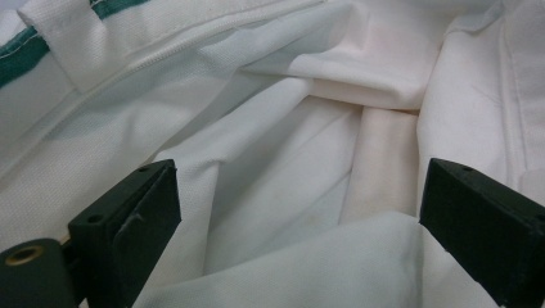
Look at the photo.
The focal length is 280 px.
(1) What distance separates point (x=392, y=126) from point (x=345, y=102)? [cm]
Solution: 4.0 centimeters
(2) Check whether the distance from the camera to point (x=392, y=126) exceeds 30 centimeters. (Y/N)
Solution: N
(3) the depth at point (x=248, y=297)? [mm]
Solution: 113 millimeters
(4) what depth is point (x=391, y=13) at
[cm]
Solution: 21.7 centimeters
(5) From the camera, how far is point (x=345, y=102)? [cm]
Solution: 21.0 centimeters
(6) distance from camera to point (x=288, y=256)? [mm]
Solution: 126 millimeters
